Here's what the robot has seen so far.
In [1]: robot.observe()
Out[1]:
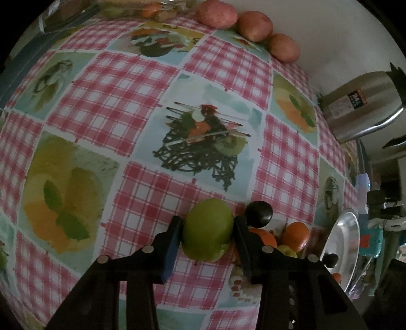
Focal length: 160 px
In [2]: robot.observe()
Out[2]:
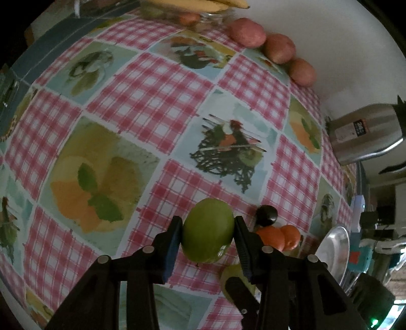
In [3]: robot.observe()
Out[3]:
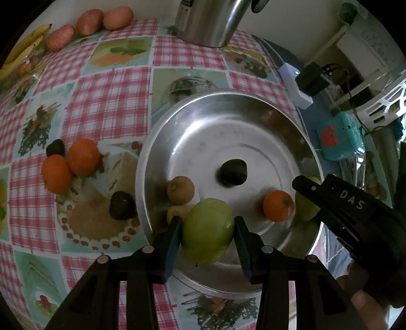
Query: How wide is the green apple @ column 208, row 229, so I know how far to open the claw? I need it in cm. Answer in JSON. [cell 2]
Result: {"estimate_cm": 3.6}
